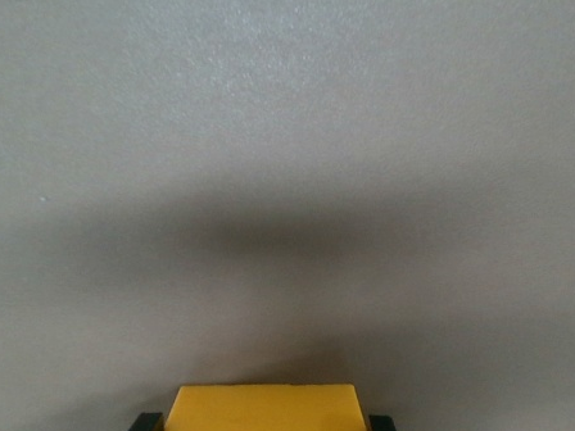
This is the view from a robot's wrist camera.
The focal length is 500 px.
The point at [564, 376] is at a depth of 18 cm.
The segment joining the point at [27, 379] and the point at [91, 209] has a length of 6 cm.
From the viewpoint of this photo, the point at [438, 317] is 17 cm away.
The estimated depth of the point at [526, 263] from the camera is 17 cm.
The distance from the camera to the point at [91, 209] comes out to 16 cm.
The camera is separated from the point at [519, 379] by 18 cm.
